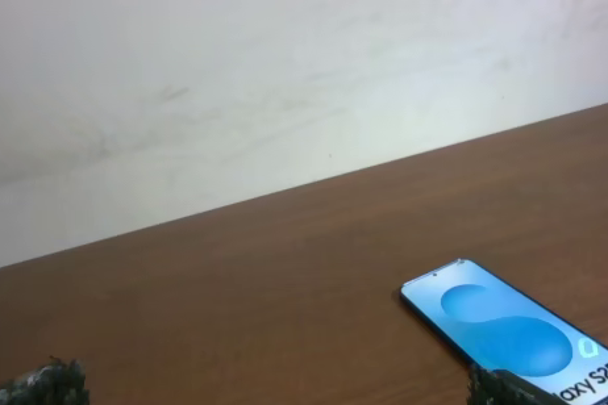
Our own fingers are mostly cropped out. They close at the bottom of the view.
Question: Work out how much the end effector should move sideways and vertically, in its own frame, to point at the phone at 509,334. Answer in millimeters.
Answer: right 160 mm and down 123 mm

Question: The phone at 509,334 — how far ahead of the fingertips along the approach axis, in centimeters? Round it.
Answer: roughly 17 cm

